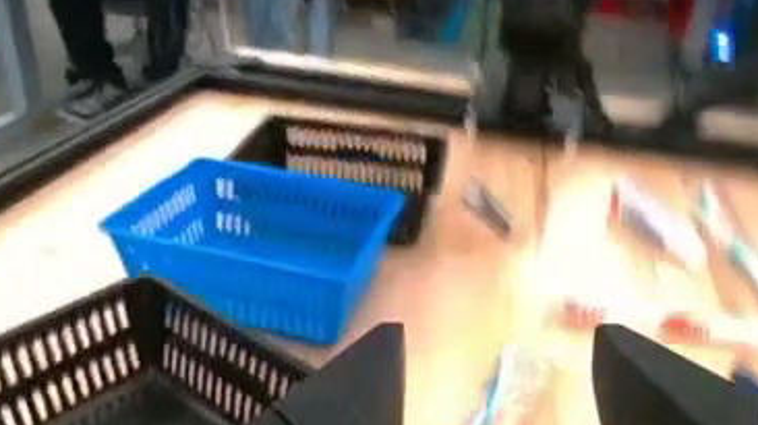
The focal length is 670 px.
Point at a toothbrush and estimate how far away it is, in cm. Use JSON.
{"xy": [636, 208], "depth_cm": 56.1}
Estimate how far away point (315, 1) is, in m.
2.339
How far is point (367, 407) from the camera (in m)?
0.078
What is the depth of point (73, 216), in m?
0.484
